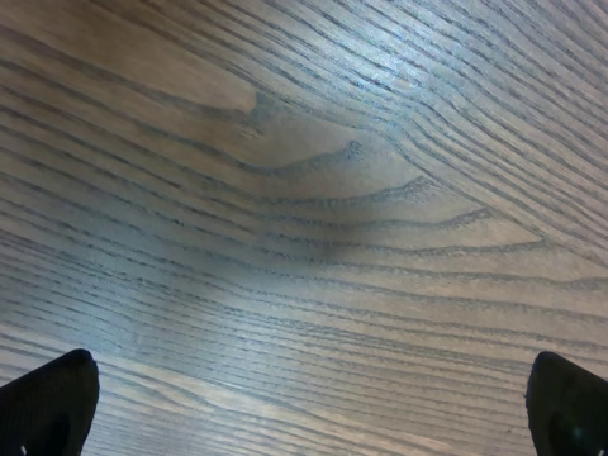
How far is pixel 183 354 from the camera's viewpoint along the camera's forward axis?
0.17m

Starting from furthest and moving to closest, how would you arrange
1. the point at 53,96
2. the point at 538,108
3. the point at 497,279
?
the point at 497,279, the point at 538,108, the point at 53,96

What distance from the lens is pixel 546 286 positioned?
183 millimetres

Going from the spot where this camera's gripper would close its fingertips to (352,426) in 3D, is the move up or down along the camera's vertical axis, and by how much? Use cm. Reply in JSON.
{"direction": "down", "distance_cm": 6.5}

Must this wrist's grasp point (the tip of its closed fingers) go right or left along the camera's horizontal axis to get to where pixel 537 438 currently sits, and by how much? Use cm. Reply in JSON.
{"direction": "right", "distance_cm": 5.0}

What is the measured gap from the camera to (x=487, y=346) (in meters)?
0.19

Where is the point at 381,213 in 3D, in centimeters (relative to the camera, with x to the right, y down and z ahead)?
(3.0, -0.6, 15.8)

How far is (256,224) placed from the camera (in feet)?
0.51

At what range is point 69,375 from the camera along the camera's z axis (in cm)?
7.8

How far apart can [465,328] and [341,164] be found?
100mm

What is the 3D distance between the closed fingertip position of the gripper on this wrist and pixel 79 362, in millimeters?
48

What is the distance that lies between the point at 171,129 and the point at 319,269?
0.08 m

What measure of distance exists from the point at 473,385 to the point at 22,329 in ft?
0.67

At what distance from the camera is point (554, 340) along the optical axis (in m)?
0.20

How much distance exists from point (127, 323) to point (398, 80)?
0.453ft

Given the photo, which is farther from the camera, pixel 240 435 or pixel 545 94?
pixel 240 435

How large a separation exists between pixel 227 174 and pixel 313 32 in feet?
0.18

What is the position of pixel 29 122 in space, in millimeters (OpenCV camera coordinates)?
(-88, -34, 132)

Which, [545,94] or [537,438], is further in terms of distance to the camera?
[545,94]

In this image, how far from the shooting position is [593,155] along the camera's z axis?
0.16 meters

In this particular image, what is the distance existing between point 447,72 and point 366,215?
0.06 metres

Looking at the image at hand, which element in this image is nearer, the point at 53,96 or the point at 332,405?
the point at 53,96

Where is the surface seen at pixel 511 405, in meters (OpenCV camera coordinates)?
(0.109, 0.093, 0.213)

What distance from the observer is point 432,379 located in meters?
0.20

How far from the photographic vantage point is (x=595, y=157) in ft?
0.53

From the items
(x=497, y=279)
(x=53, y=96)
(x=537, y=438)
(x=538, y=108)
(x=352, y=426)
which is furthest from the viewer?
(x=352, y=426)

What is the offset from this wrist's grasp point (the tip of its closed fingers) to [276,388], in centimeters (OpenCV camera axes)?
(-1.2, 3.9, 9.3)
